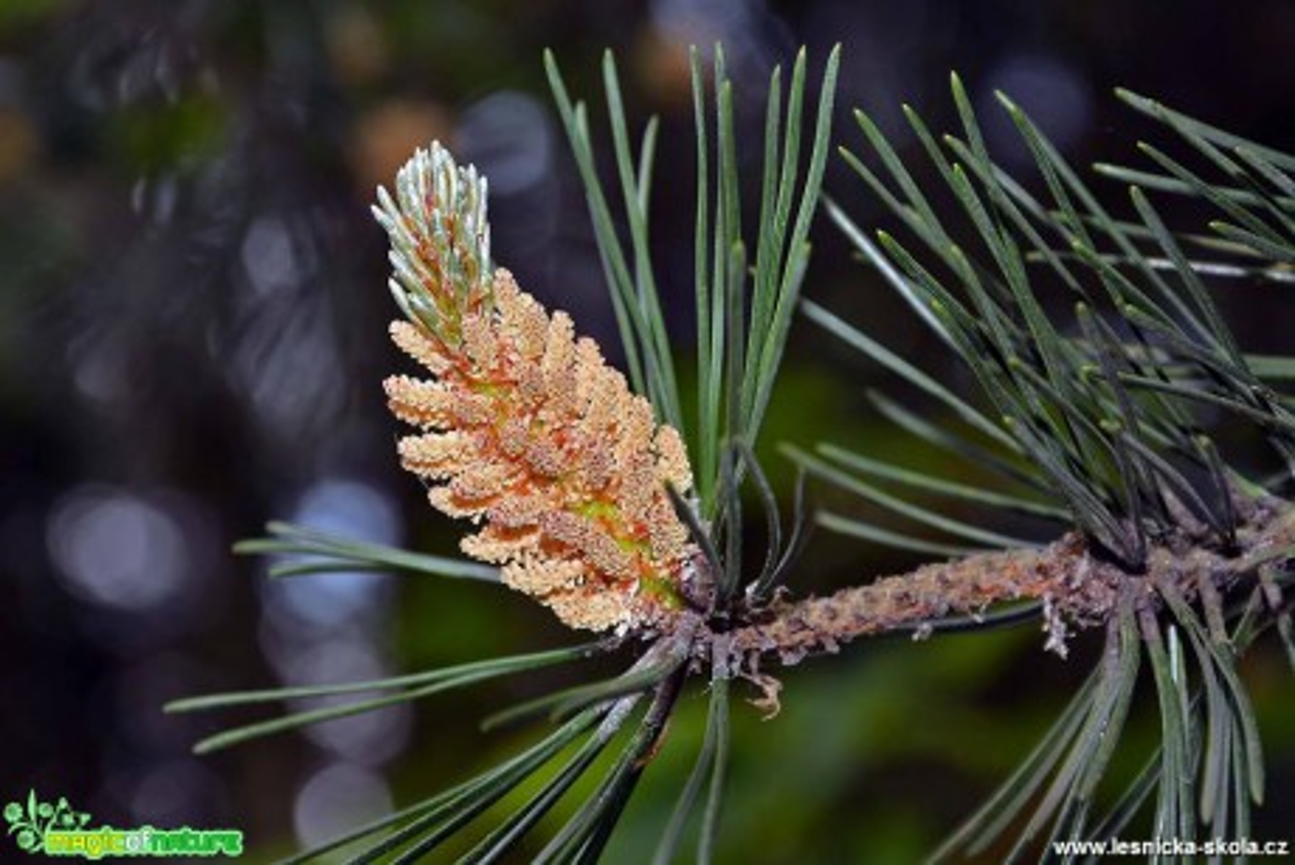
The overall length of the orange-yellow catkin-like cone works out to 5.8 centimetres.
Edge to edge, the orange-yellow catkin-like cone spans 2.4 centimetres.
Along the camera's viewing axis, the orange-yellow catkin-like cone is 25.8 centimetres out.
